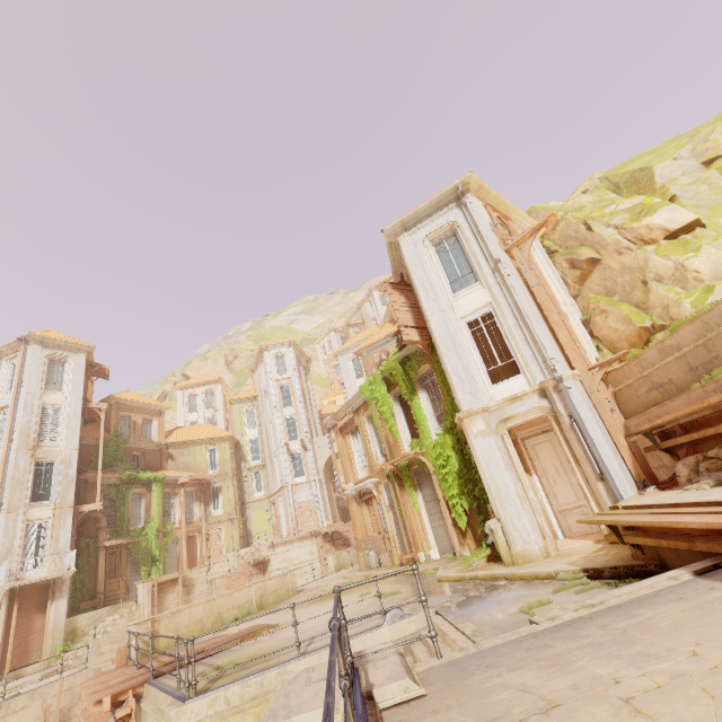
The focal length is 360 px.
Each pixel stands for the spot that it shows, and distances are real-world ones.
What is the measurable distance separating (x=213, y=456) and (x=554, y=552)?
35421 mm

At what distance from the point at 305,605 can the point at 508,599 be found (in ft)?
31.4

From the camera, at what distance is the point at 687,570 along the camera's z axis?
4.85m

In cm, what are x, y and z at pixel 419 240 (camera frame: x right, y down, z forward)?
(239, -493, 1483)

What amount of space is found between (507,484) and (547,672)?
7.88 metres

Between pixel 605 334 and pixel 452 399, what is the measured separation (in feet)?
21.3

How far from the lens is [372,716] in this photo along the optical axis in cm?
316

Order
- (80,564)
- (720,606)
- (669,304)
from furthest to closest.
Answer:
(80,564) > (669,304) > (720,606)

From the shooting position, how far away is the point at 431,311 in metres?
13.6

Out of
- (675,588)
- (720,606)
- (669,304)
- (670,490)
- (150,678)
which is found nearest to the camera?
(720,606)

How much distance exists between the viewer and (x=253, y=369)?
4619 cm

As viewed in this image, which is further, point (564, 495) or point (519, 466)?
point (564, 495)

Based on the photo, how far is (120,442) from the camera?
32.3m

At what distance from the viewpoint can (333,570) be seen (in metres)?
24.0

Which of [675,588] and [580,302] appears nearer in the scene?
[675,588]

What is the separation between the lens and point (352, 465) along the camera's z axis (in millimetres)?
22375

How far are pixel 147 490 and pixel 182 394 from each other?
20.5 m

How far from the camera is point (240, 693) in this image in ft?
23.1

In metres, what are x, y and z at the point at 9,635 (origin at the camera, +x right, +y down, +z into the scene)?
(-18.95, 14.81, 19.47)

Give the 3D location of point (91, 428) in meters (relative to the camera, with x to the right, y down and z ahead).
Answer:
(-23.63, 5.89, 31.70)

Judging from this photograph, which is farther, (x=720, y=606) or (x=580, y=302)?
(x=580, y=302)

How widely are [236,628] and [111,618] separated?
617 inches

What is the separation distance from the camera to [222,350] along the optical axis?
6950cm
